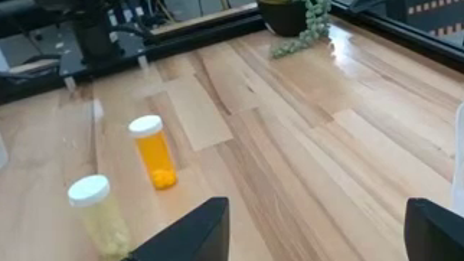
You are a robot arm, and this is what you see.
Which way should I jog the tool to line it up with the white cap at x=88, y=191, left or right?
I'm going with left.

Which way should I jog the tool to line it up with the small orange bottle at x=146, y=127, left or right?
I'm going with left.

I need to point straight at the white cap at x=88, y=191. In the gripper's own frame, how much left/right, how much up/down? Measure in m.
The in-plane displacement from the gripper axis to the white cap at x=88, y=191 amounts to 0.136 metres left and 0.084 metres down.

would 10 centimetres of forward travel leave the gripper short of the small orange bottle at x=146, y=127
Yep

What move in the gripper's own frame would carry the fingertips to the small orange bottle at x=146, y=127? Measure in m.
Go 0.118 metres left, 0.069 metres down and 0.257 metres forward.

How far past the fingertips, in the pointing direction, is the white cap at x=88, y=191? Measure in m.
Roughly 0.175 metres.

